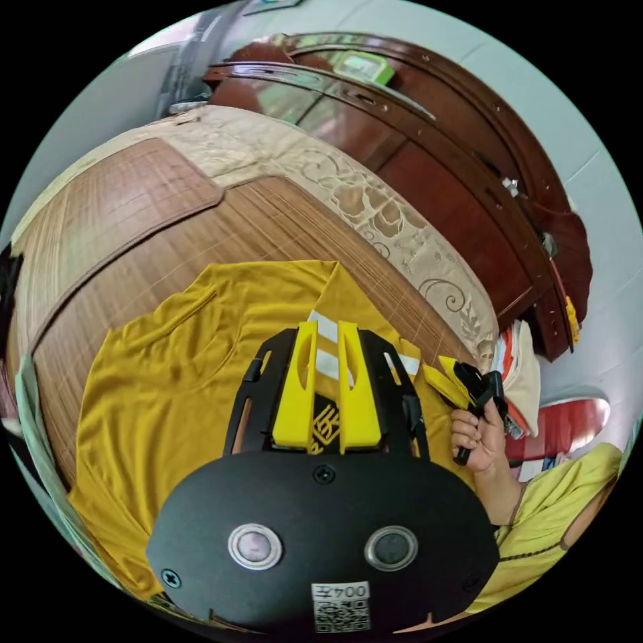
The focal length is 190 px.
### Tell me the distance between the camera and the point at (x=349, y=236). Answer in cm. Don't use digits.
Fifty-one centimetres.

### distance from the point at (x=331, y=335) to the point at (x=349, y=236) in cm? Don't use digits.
Thirty-four centimetres.

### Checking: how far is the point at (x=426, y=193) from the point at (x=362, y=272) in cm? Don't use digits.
Forty-four centimetres.

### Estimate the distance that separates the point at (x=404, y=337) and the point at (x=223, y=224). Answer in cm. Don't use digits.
Fifty-two centimetres.

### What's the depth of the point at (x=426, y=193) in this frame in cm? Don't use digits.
Fifty-three centimetres.

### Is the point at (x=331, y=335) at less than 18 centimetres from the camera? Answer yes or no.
No.

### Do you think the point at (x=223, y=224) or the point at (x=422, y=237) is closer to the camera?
The point at (x=223, y=224).

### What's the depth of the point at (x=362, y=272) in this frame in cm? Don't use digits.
Forty-eight centimetres.

